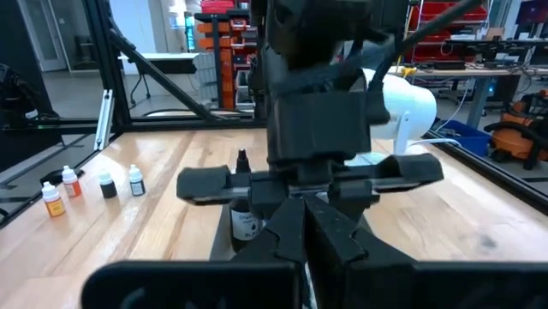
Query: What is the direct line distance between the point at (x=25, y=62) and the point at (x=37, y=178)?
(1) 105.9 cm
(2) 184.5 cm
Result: 1
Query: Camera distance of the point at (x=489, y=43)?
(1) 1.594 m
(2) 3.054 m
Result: 2
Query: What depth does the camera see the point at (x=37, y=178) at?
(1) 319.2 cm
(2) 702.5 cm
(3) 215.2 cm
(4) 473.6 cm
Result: 3
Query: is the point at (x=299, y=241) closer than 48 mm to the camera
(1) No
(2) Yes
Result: 1
